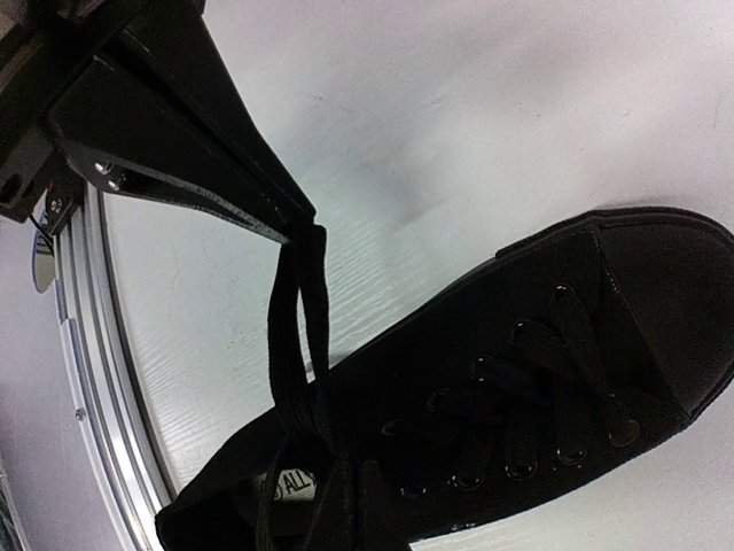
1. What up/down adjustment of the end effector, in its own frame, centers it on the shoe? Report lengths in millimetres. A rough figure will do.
25 mm up
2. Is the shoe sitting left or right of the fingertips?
right
